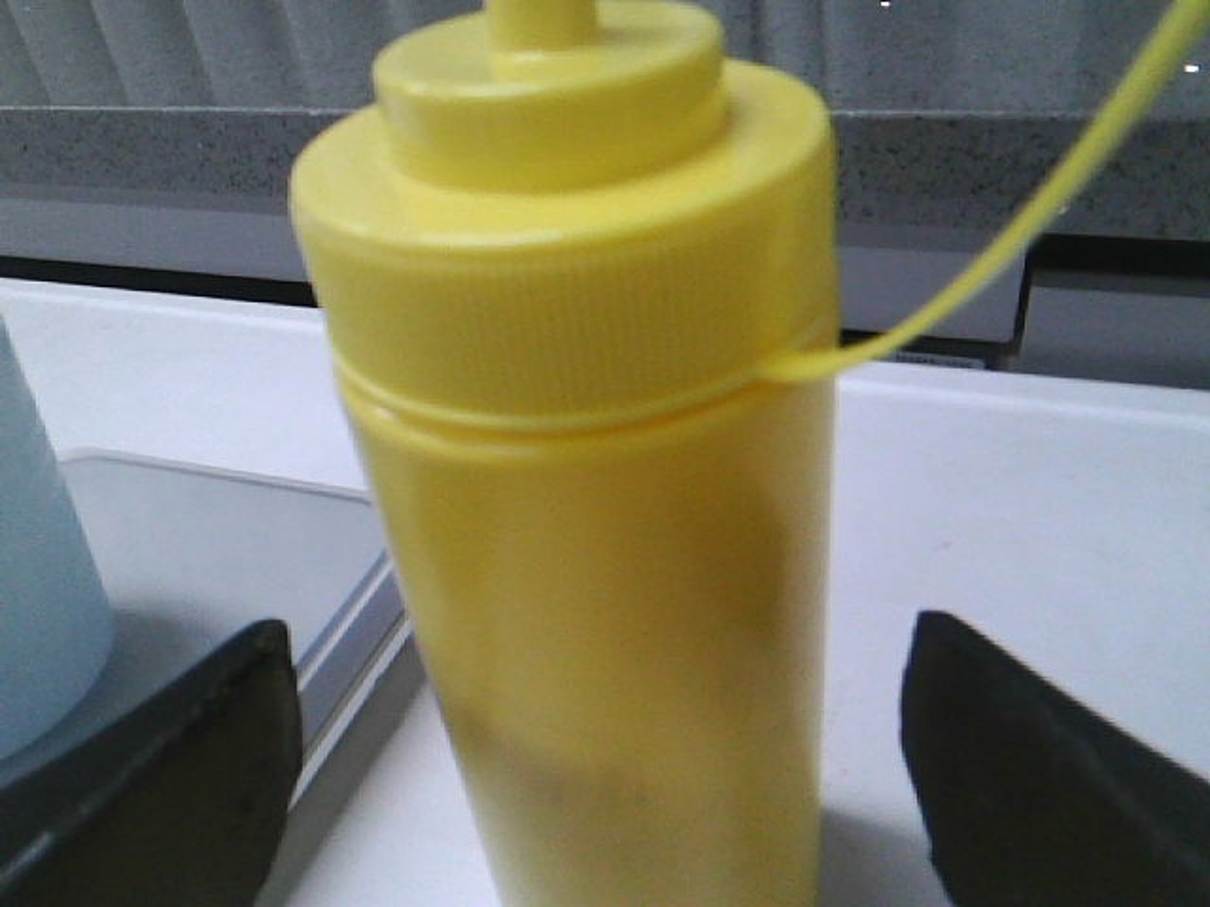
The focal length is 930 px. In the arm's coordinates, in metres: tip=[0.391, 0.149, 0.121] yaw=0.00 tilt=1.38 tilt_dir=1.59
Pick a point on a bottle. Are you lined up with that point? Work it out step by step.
Bottle: pixel (588, 475)
Going straight down, the gripper lands at: (623, 687)
Gap right in the image ≈ 0.001 m
Gap up in the image ≈ -0.002 m
Image right, in the arm's axes = (cos(yaw), sin(yaw)) = (cos(0.00), sin(0.00)) = (1.000, 0.000)
Image up, in the arm's axes = (-sin(yaw), cos(yaw)) = (0.000, 1.000)
Move = gap right · image right + gap up · image up = 0.001 · (1.000, 0.000) + (-0.002) · (0.000, 1.000) = (0.001, -0.002) m
New position = tip + move = (0.391, 0.149) + (0.001, -0.002) = (0.392, 0.147) m
Length of the move = √(0.001² + (-0.002)²) = 0.002 m
Lined up (within 0.02 m)? 0.002 < 0.02, so yes
